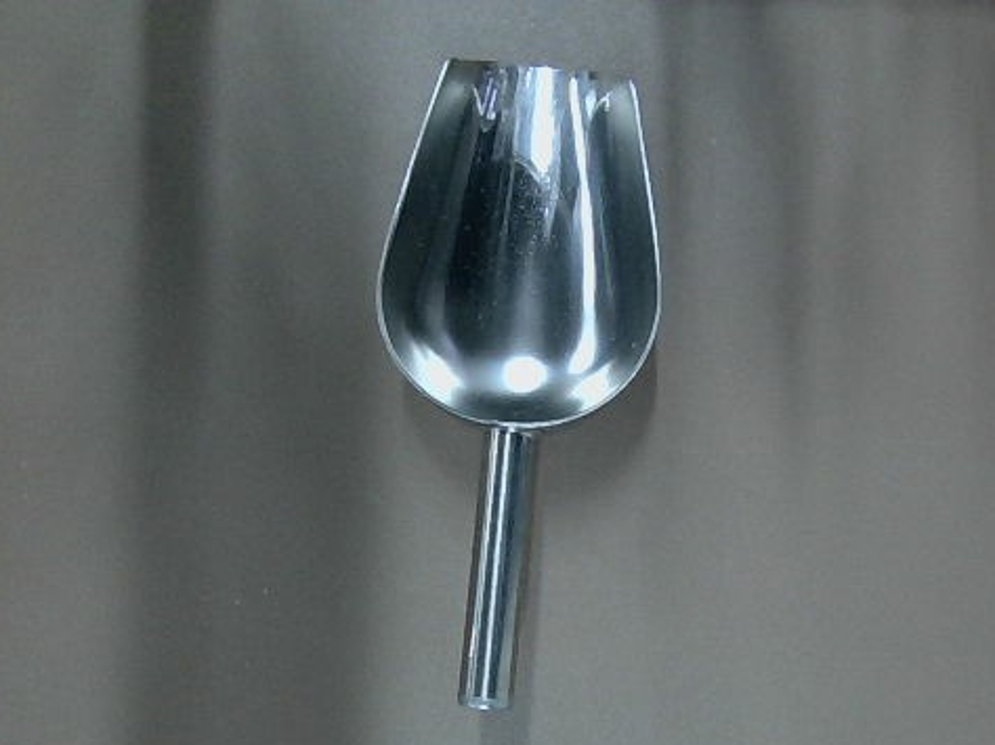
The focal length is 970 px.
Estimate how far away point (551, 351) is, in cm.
34.6
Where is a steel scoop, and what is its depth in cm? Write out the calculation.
Location: (517, 275)
Edges: (484, 710), (538, 66)
Size in the image = √((538 - 484)² + (710 - 66)²) = 646 px
True size ≈ 23.5 cm
Depth = focal length × true size / size in the image = 970 × 23.5 / 646 = 35.3 cm
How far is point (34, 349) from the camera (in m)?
0.363
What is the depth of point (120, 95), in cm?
36.4
